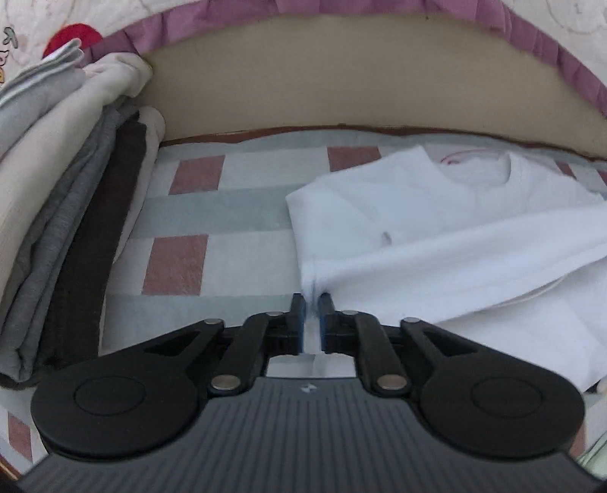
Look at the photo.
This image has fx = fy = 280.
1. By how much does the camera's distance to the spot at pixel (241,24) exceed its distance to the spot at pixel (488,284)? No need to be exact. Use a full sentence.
Depth-wise, the spot at pixel (241,24) exceeds the spot at pixel (488,284) by 0.06 m.
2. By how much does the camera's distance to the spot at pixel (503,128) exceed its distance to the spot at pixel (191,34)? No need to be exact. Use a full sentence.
Depth-wise, the spot at pixel (503,128) exceeds the spot at pixel (191,34) by 0.13 m.
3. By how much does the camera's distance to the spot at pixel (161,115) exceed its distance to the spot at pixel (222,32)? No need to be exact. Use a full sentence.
Depth-wise, the spot at pixel (161,115) exceeds the spot at pixel (222,32) by 0.09 m.
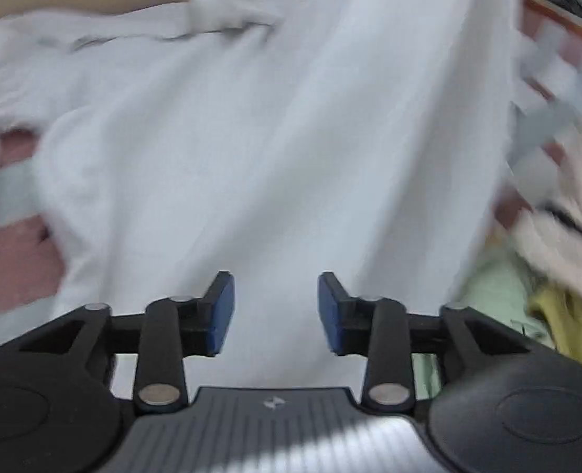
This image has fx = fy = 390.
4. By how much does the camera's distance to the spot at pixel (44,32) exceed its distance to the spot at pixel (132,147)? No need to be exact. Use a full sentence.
Depth-wise, the spot at pixel (44,32) exceeds the spot at pixel (132,147) by 0.08 m.
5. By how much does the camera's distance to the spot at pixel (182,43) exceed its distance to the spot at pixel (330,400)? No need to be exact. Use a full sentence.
Depth-wise, the spot at pixel (182,43) exceeds the spot at pixel (330,400) by 0.31 m.
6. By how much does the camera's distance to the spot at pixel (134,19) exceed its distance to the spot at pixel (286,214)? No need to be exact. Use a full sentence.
Depth-wise, the spot at pixel (134,19) exceeds the spot at pixel (286,214) by 0.21 m.
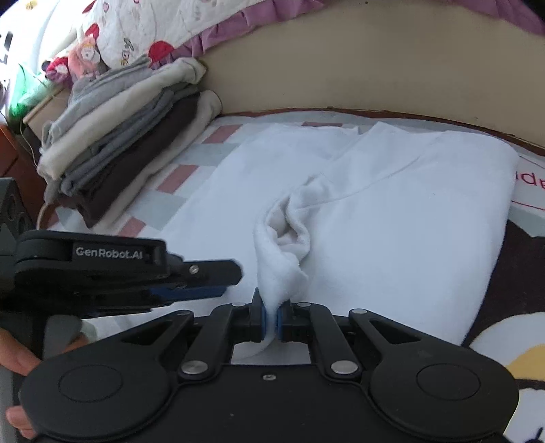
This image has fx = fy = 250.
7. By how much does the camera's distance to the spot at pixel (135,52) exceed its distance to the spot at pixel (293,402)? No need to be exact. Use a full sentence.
Depth-wise, the spot at pixel (135,52) exceeds the spot at pixel (293,402) by 0.42 m.
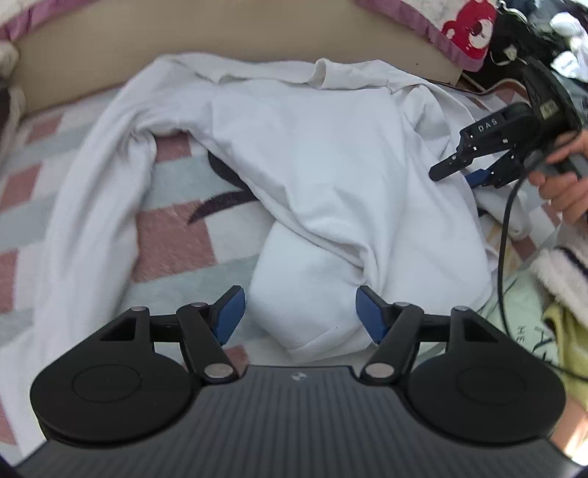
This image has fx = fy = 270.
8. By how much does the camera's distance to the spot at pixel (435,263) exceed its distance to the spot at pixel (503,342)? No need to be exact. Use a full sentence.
Depth-wise, the spot at pixel (435,263) exceeds the spot at pixel (503,342) by 0.15 m.
